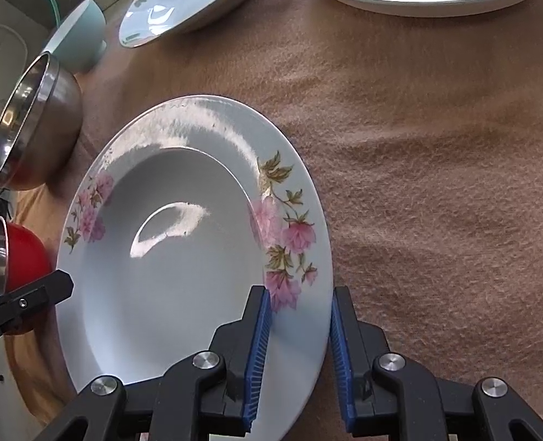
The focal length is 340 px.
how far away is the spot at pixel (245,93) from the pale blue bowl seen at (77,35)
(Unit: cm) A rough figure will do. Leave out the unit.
25
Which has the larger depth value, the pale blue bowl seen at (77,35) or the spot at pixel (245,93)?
pale blue bowl seen at (77,35)
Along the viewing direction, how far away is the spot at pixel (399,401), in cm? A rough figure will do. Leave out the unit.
6
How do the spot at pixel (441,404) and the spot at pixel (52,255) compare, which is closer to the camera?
spot at pixel (441,404)
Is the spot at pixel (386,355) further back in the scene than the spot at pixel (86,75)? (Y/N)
N
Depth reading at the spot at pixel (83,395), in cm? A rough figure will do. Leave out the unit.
6
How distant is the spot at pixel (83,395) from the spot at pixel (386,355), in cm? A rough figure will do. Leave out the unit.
8
